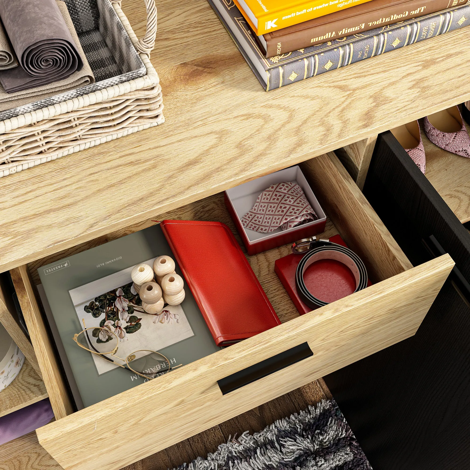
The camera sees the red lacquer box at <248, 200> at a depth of 1221 mm.
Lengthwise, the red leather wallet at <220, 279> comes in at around 190 mm.
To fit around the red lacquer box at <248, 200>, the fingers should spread 115 mm.
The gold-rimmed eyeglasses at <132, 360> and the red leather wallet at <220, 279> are 167 mm apart.
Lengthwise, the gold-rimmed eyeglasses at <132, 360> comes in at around 135 mm.
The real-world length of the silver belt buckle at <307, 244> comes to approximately 55 mm.
